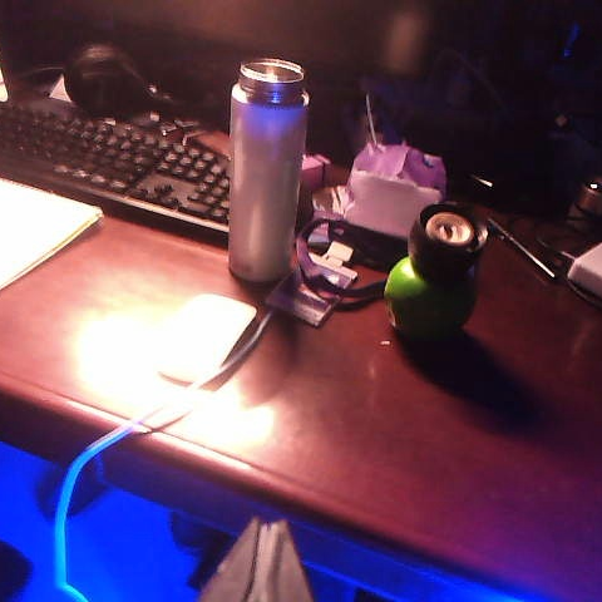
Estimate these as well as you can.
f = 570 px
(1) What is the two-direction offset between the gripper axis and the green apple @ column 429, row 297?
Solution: right 3.8 inches, down 6.1 inches
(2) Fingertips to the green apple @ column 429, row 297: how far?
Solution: 16.1 inches
